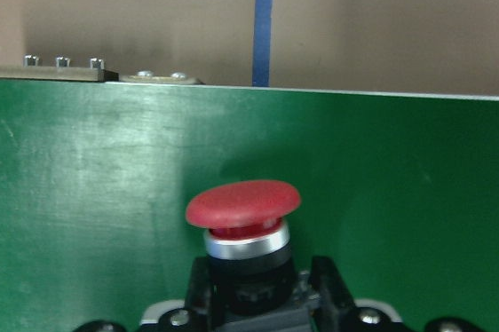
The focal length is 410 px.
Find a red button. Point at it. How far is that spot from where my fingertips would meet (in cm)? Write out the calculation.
Where the fingertips would meet: at (268, 280), depth: about 16.0 cm
Red button: at (241, 206), depth: about 13.5 cm
Ahead = object depth - fingertip depth = 13.5 - 16.0 = -2.5 cm
Right of the fingertips: about -1.1 cm
Down from the fingertips: about -3.3 cm
Total distance = sqrt(ahead^2 + right^2 + down^2) = sqrt((-2.5)^2 + (-1.1)^2 + (-3.3)^2) = 4.3 cm
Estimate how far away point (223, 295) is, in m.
0.130
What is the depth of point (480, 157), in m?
0.182
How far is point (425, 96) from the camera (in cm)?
17.9
